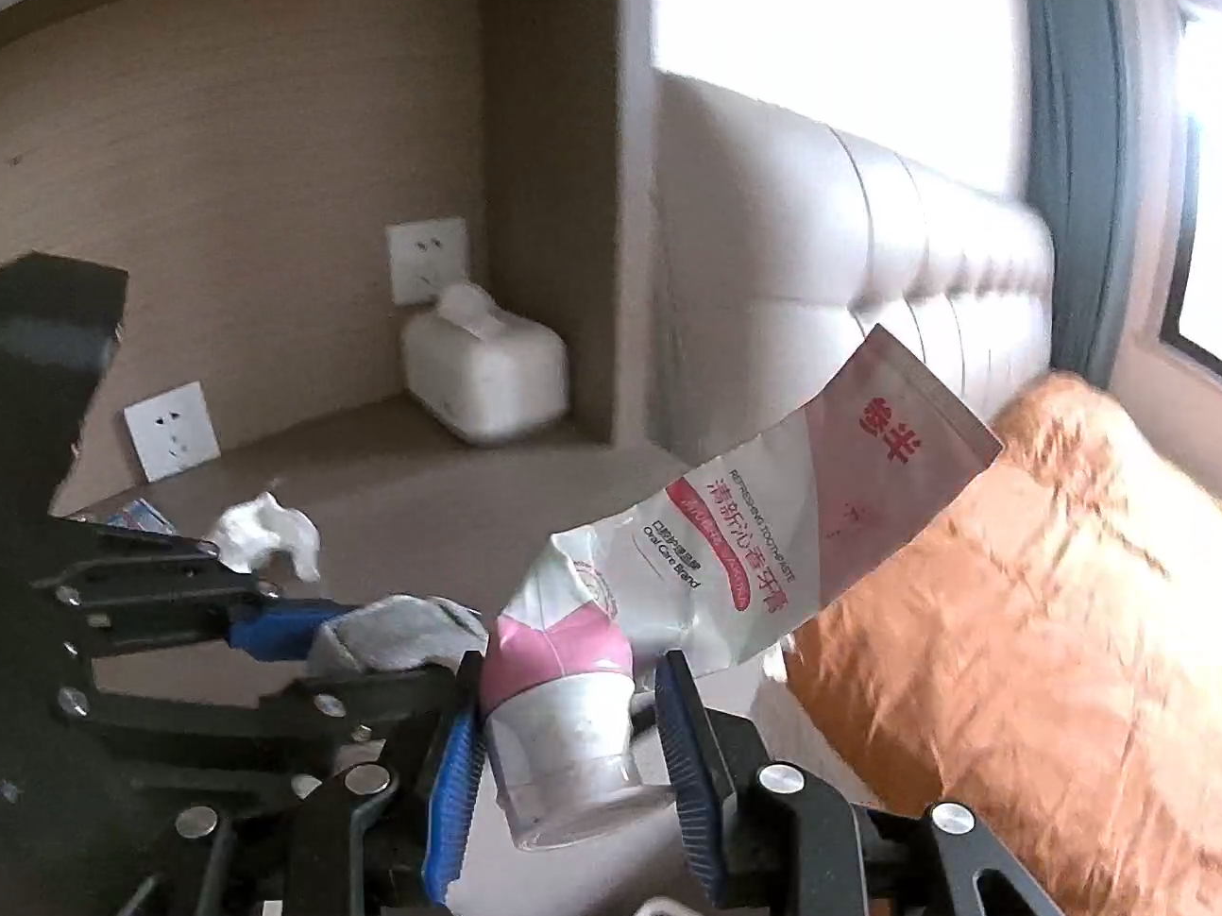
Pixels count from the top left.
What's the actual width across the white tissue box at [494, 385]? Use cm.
10.5 centimetres
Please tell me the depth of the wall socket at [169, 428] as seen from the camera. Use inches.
18.2 inches
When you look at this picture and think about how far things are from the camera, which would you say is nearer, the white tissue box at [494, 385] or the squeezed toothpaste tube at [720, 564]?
the squeezed toothpaste tube
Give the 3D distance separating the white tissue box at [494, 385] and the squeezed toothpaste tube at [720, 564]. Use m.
0.379 metres
